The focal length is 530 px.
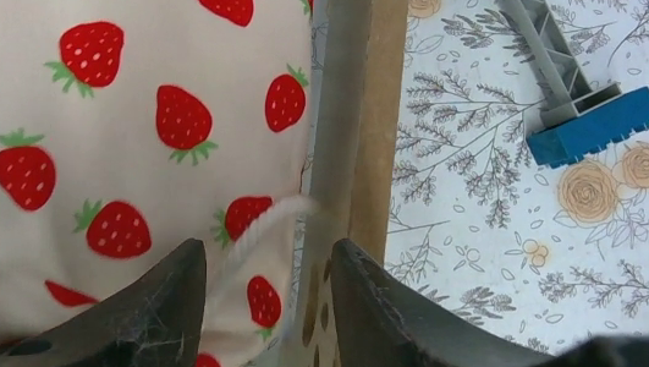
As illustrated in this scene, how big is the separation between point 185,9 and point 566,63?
26.7 cm

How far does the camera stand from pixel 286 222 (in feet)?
0.542

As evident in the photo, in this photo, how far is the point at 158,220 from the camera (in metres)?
0.143

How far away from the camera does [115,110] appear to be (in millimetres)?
135

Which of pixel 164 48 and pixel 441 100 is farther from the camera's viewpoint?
pixel 441 100

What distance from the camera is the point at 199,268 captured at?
0.417 feet

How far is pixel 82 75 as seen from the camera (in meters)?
0.131

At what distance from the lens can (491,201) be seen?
33.3cm

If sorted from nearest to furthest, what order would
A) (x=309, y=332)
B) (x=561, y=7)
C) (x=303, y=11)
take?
(x=303, y=11), (x=309, y=332), (x=561, y=7)

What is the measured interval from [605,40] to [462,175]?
133 millimetres

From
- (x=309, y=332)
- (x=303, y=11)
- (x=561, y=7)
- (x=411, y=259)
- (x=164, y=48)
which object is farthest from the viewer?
(x=561, y=7)

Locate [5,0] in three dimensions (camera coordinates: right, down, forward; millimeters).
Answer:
(-78, -45, 121)

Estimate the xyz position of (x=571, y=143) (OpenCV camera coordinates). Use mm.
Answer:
(138, -22, 312)

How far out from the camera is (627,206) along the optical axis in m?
0.348

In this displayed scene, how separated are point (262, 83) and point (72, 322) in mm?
89

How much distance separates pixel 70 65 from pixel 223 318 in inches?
3.21

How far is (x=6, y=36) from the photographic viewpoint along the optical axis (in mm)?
123

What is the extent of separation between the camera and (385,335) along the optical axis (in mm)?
81

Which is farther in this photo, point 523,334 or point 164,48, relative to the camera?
point 523,334

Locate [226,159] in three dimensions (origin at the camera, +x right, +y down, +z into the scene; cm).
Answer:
(-2.8, -0.7, 15.0)

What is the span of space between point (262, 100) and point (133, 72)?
0.037 m

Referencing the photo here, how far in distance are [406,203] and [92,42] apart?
0.226m

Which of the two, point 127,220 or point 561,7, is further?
point 561,7
